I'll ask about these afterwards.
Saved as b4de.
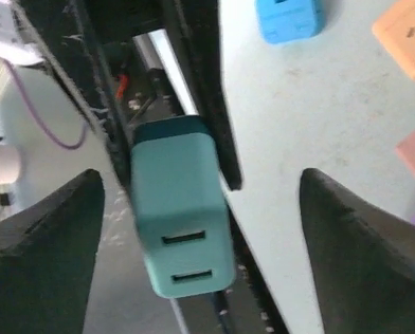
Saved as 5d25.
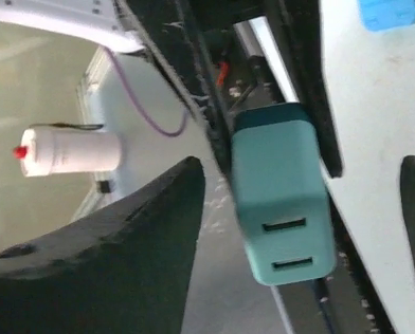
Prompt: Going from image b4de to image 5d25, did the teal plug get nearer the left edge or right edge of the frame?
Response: right edge

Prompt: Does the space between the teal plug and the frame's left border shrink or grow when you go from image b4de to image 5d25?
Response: grow

